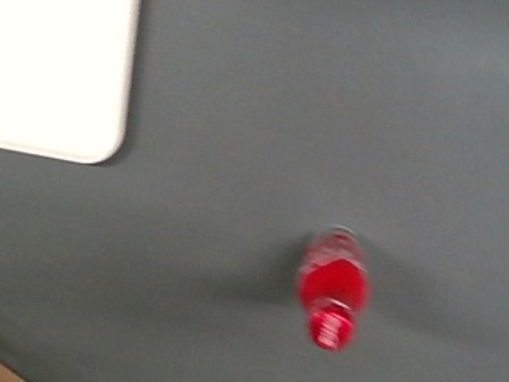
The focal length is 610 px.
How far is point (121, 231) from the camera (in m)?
0.58
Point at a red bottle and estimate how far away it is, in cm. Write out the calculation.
Position in the image: (332, 282)
Endpoints: (300, 299), (367, 281)
Span in the image = sqrt((367 - 300)^2 + (299 - 281)^2) = 69 px
Actual span: about 5.3 cm
Depth = focal length * actual span / span in the image = 610 * 5.3 / 69 = 46.9 cm
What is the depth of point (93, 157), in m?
0.56
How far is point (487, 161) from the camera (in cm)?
53.9
